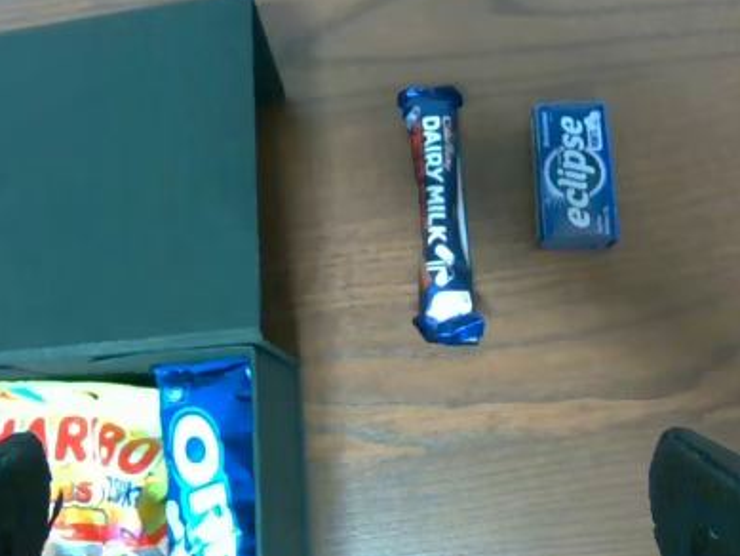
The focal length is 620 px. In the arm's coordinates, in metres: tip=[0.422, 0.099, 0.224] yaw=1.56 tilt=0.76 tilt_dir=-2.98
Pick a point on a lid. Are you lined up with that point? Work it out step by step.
Lid: at (65, 229)
Going straight down, the gripper lands at: (414, 465)
Offset right in the picture ≈ -0.155 m
Offset up in the picture ≈ 0.103 m
Picture right, in the arm's axes = (cos(yaw), sin(yaw)) = (cos(1.56), sin(1.56)) = (0.011, 1.000)
Picture up, in the arm's axes = (-sin(yaw), cos(yaw)) = (-1.000, 0.011)
Move = offset right × picture right + offset up × picture up = -0.155 × (0.011, 1.000) + 0.103 × (-1.000, 0.011) = (-0.105, -0.154) m
New position = tip + move = (0.422, 0.099) + (-0.105, -0.154) = (0.317, -0.055) m
Distance to move = √((-0.105)² + (-0.154)²) = 0.186 m
Lined up (within 0.02 m)? 0.186 ≥ 0.02, so no
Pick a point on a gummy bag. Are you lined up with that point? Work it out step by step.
Gummy bag: at (94, 419)
Going straight down, the gripper lands at: (414, 465)
Offset right in the picture ≈ -0.158 m
Offset up in the picture ≈ 0.020 m
Picture right, in the arm's axes = (cos(yaw), sin(yaw)) = (cos(1.56), sin(1.56)) = (0.011, 1.000)
Picture up, in the arm's axes = (-sin(yaw), cos(yaw)) = (-1.000, 0.011)
Move = offset right × picture right + offset up × picture up = -0.158 × (0.011, 1.000) + 0.020 × (-1.000, 0.011) = (-0.022, -0.158) m
New position = tip + move = (0.422, 0.099) + (-0.022, -0.158) = (0.400, -0.059) m
Distance to move = √((-0.022)² + (-0.158)²) = 0.160 m
Lined up (within 0.02 m)? 0.160 ≥ 0.02, so no
